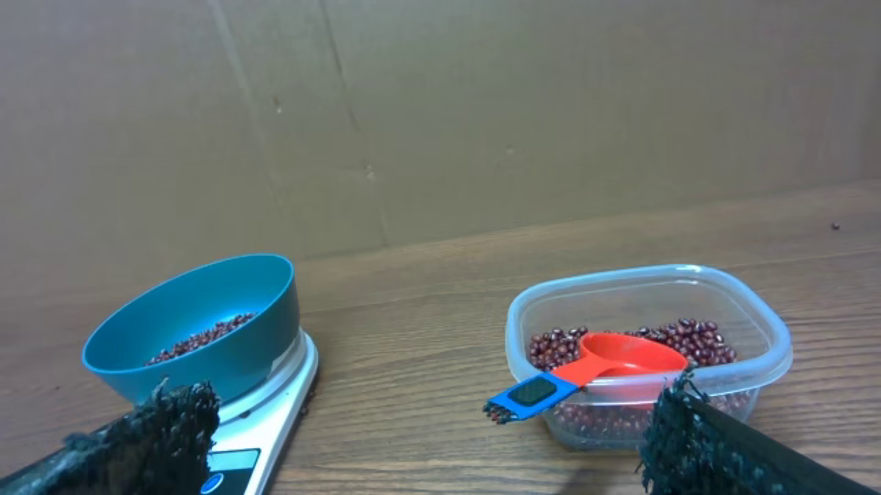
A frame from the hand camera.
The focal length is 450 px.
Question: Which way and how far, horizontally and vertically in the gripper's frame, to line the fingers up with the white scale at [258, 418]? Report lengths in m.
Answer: 0.141 m to the left, 0.197 m down

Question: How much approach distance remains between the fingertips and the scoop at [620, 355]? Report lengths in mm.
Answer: 156 mm

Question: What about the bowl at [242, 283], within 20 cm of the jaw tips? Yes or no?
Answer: no

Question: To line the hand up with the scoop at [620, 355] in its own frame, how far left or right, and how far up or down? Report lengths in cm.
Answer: 11.5 cm to the right, 10.9 cm down

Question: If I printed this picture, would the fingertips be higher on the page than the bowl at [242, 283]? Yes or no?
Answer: no

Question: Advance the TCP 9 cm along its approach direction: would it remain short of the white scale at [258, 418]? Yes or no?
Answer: yes

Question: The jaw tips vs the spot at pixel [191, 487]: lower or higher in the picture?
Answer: higher

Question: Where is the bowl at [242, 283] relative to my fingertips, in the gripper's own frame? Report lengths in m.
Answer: 0.196 m to the left, 0.148 m down, 0.316 m forward

